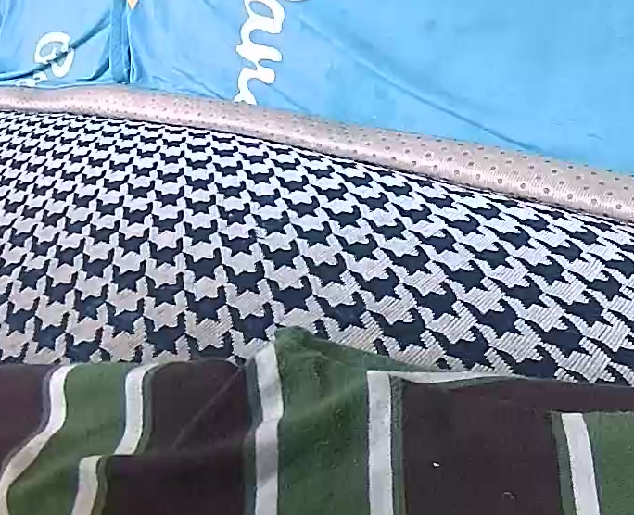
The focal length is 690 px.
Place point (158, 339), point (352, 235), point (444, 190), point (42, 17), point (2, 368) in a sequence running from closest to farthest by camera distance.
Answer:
1. point (2, 368)
2. point (158, 339)
3. point (352, 235)
4. point (444, 190)
5. point (42, 17)

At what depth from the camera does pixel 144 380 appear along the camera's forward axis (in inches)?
7.23

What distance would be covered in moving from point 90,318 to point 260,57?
27.6 cm

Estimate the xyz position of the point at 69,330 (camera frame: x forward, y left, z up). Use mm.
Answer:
(269, 102, -25)

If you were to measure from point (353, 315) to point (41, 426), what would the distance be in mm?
119

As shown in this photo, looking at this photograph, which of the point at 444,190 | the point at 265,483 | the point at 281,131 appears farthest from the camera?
the point at 281,131

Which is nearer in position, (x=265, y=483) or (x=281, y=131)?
(x=265, y=483)

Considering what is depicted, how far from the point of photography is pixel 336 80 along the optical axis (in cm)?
45.4

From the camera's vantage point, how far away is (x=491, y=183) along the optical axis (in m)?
0.364

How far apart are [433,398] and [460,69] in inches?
11.20

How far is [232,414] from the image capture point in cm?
16.7

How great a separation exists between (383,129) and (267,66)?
0.119m

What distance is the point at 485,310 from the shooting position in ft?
0.808

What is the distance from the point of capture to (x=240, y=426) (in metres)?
0.164

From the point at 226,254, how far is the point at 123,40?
1.154 ft

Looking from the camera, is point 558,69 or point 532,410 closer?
point 532,410

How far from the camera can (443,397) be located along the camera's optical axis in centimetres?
16.6

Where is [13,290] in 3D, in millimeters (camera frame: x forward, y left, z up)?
(300, 142, -9)

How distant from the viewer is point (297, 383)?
168mm

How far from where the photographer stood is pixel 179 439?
16.7 centimetres

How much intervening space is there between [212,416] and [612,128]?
11.10 inches

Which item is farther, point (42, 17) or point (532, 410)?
point (42, 17)

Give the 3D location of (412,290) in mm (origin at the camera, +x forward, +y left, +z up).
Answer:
(262, -36, -13)
